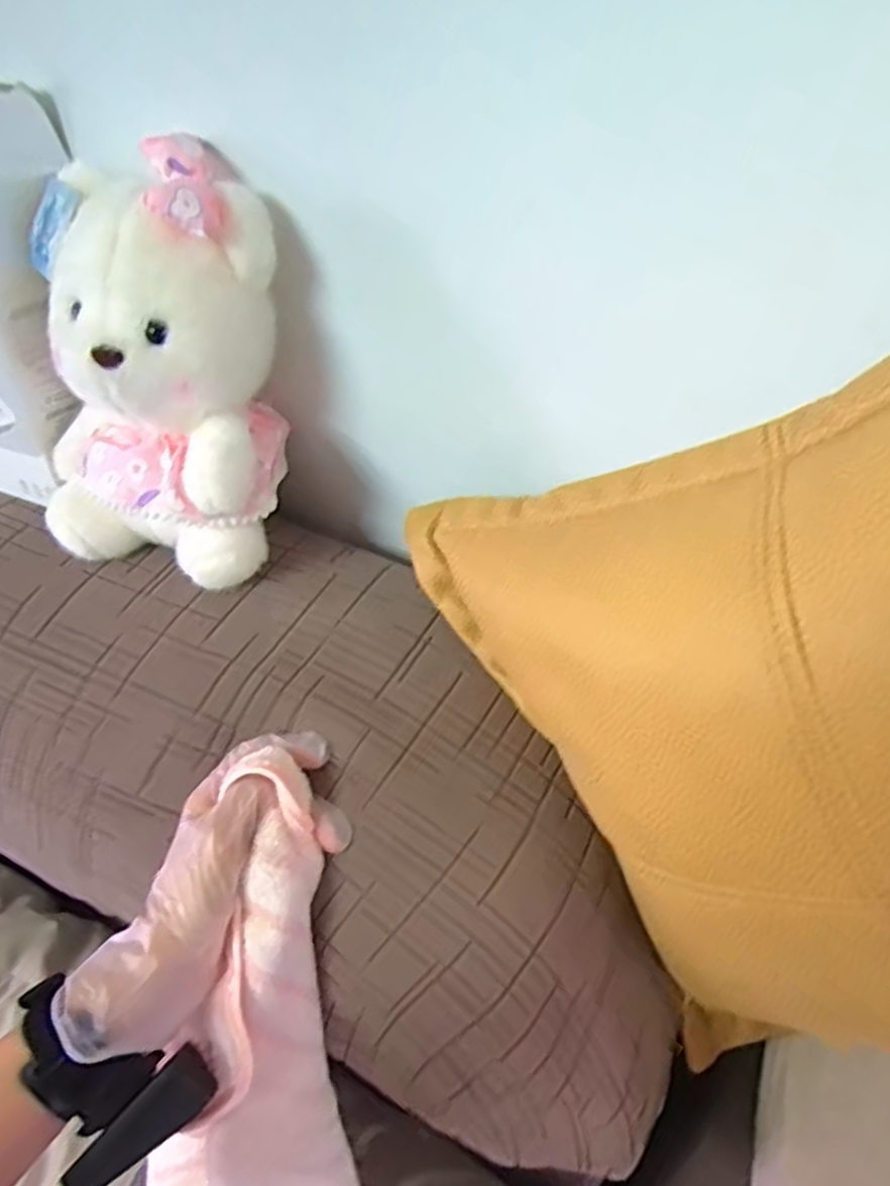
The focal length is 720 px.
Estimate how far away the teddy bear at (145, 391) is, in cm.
43.0
